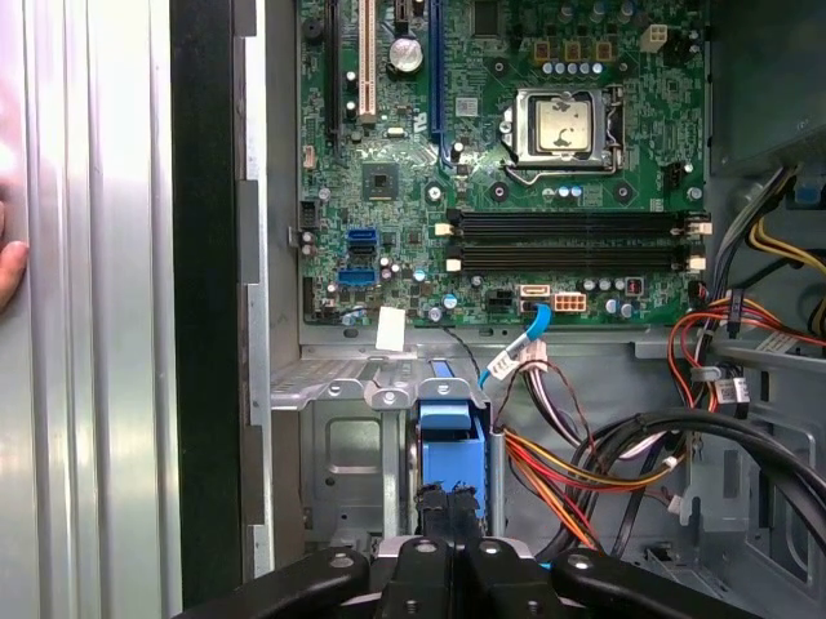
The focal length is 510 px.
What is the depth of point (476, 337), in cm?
31.9
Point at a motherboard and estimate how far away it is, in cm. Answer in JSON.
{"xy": [503, 151], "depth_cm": 30.7}
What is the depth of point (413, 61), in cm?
30.0
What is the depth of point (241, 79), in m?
0.15
